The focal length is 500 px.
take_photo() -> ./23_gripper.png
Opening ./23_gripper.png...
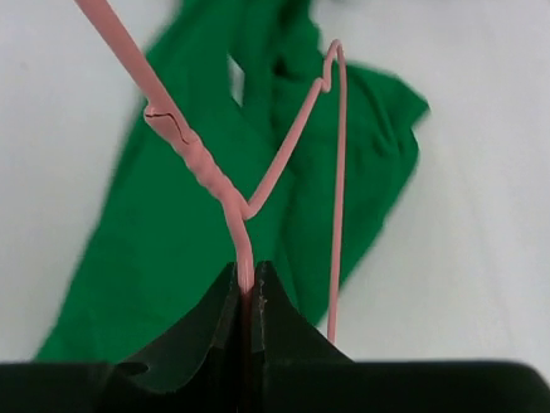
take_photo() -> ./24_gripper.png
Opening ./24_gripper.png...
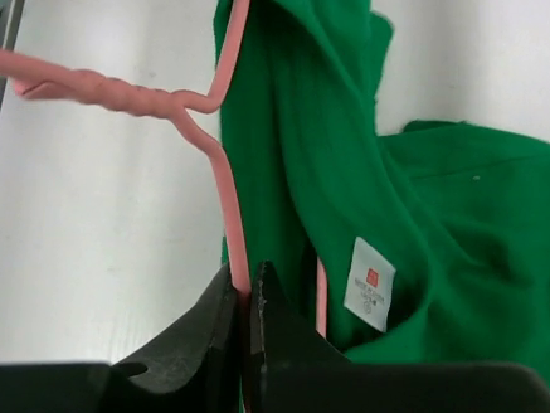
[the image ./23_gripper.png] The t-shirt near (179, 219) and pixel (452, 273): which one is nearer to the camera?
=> t-shirt near (179, 219)
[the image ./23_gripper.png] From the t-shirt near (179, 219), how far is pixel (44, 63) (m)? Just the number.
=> 0.191
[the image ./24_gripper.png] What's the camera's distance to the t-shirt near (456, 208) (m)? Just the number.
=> 0.294
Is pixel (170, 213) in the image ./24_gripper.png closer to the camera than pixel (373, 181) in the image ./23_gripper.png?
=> Yes.
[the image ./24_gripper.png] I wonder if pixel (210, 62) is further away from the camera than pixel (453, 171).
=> Yes.
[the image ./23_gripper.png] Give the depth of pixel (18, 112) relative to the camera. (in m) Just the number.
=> 0.402
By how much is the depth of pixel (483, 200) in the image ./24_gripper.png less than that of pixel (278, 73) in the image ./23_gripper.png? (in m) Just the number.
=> 0.131
